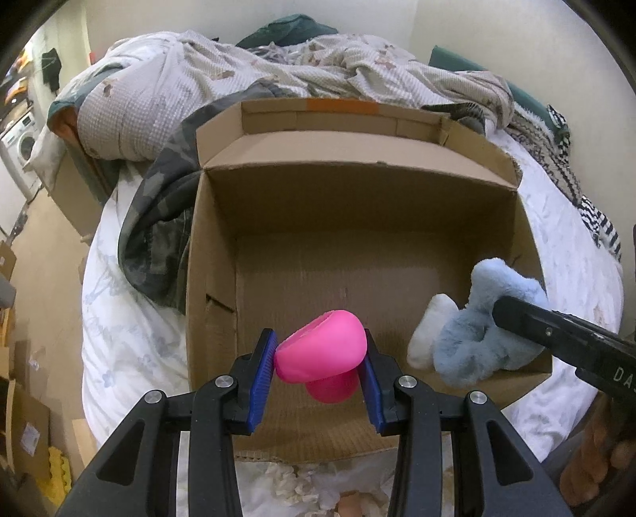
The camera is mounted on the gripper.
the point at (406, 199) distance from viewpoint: 7.8 inches.
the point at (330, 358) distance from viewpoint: 3.5 inches.
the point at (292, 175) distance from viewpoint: 6.4 inches.
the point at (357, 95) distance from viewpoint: 14.5 inches.
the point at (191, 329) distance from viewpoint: 4.7 inches.
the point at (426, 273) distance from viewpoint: 9.8 inches.
